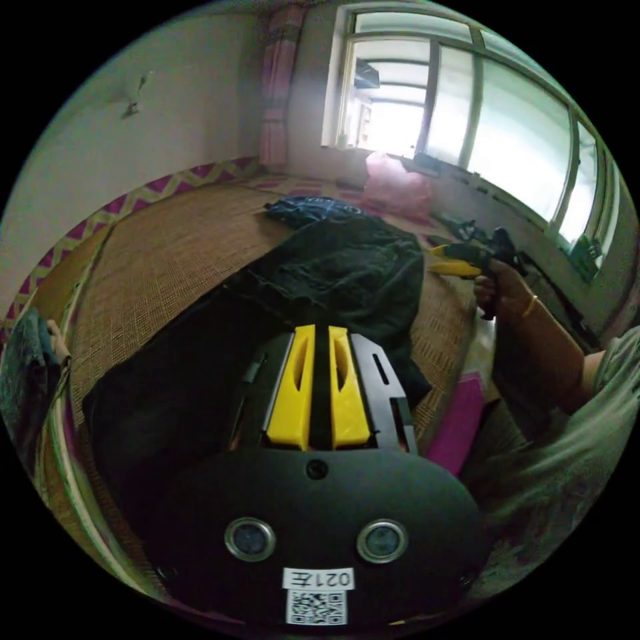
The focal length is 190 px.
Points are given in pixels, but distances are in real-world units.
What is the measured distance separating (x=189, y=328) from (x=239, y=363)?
0.457ft

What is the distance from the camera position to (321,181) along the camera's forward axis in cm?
143.5

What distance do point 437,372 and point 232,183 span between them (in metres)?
2.040

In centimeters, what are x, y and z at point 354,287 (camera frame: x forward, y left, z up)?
(40.0, -6.7, 8.5)

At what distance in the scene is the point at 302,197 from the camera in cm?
83.5

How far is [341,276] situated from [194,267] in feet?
1.411

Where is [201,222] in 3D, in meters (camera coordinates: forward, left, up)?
(0.694, 0.572, 0.490)

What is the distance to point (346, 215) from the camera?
2.243 ft

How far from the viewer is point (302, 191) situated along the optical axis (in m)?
1.121

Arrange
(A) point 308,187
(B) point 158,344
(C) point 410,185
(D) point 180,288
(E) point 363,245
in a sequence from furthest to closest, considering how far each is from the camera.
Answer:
(A) point 308,187 → (C) point 410,185 → (E) point 363,245 → (D) point 180,288 → (B) point 158,344

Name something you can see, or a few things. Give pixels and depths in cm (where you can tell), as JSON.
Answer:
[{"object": "magenta zigzag-patterned cloth", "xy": [134, 199]}, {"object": "woven straw mat", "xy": [173, 267], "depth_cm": 46.3}, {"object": "plain pale wall", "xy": [100, 113]}, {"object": "pink plastic bag", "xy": [397, 183], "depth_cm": 86.9}, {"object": "dark blue garment", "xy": [309, 210], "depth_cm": 64.8}, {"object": "pink curtain", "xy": [277, 79]}]

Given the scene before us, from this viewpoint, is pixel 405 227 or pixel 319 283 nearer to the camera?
pixel 319 283

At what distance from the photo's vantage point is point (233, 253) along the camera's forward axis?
522mm

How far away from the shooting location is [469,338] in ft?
1.354

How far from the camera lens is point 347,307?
375 millimetres

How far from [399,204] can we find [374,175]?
0.234 metres

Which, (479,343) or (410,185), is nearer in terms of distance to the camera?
(479,343)

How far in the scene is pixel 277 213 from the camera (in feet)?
2.288
